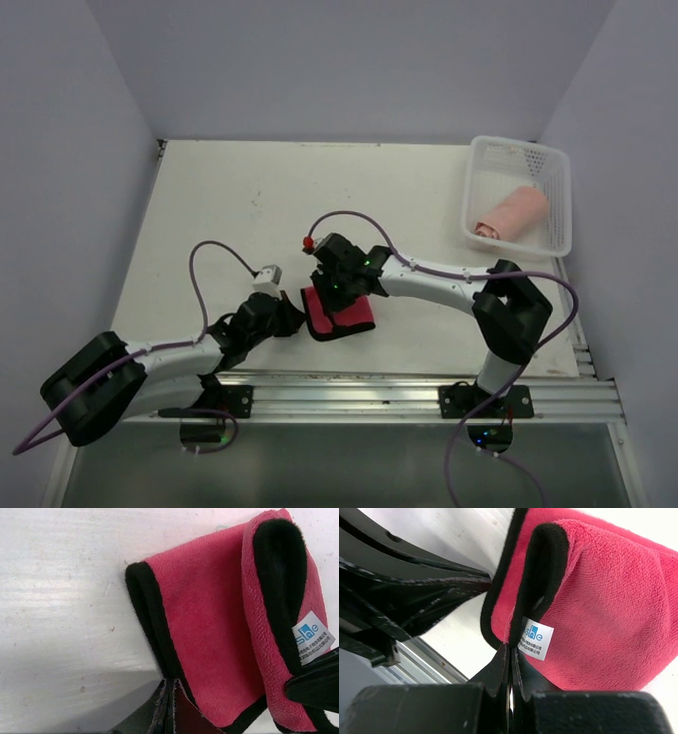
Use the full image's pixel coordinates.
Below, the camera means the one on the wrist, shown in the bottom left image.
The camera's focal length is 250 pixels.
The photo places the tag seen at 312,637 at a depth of 12.4cm.
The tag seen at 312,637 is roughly 1.7cm across.
